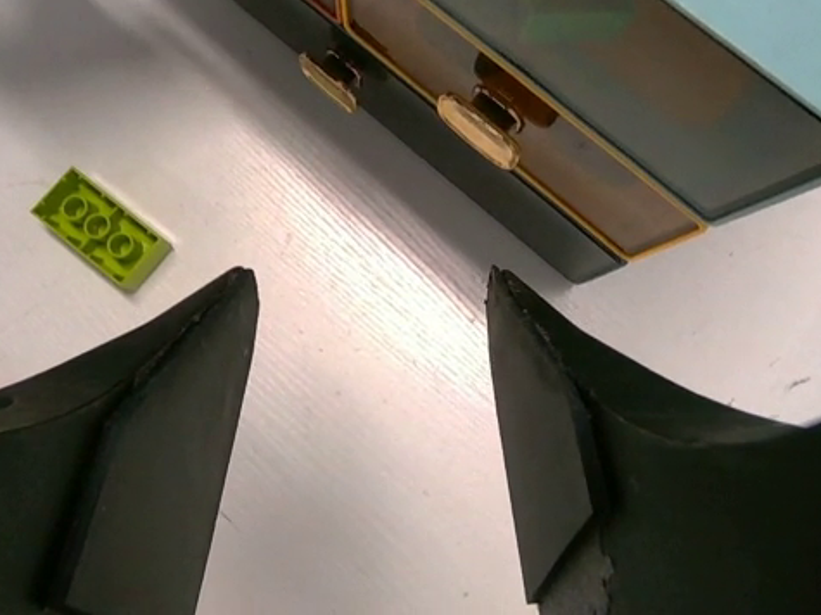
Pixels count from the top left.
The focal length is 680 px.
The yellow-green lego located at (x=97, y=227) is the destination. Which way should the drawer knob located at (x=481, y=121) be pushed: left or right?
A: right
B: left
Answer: B
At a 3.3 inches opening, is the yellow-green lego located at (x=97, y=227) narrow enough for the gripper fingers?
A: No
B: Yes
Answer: B
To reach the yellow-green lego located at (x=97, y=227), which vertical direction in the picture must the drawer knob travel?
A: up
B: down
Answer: B
